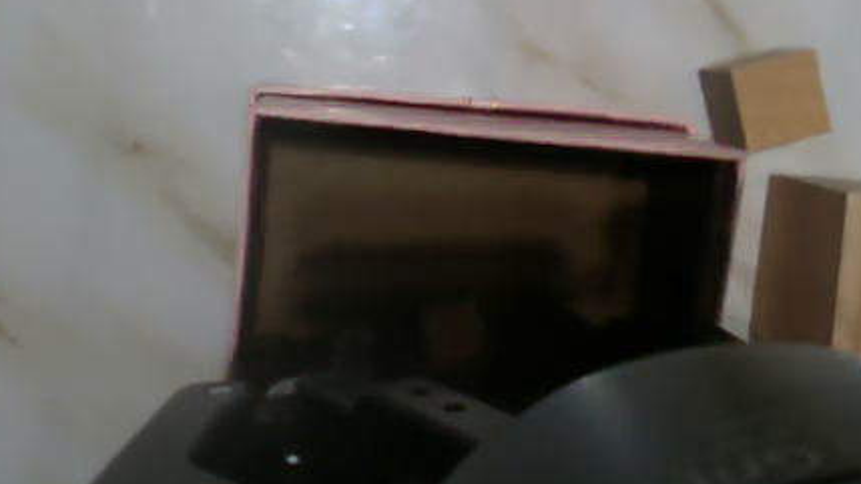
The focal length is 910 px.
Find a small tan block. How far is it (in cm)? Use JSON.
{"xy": [765, 93], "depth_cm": 31.4}
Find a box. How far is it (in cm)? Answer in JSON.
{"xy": [488, 237], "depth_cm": 33.5}
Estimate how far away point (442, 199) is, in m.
0.334
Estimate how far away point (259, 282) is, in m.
0.338
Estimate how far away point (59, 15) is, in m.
0.333
